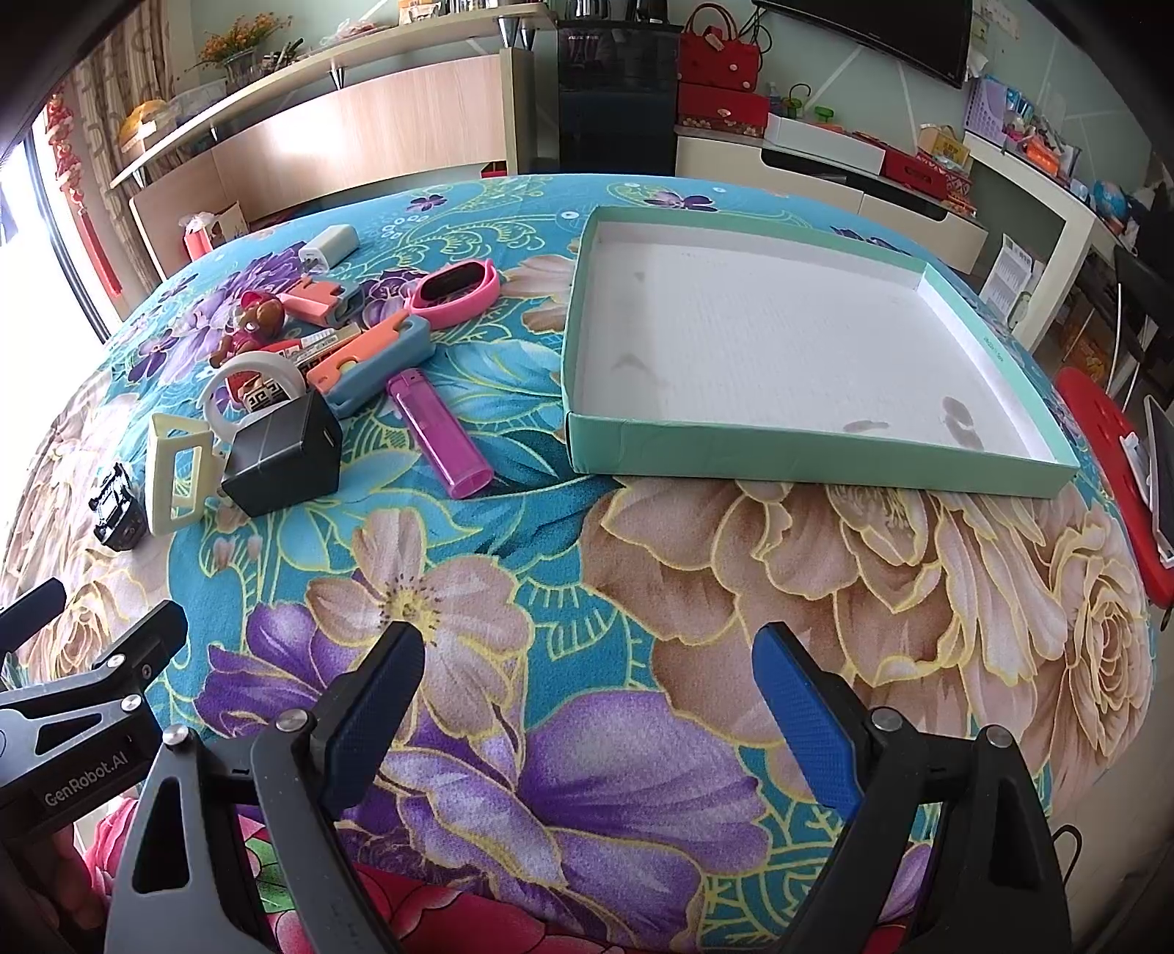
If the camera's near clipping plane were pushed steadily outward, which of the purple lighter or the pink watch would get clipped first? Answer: The purple lighter.
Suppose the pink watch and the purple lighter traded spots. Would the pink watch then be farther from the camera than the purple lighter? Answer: No.
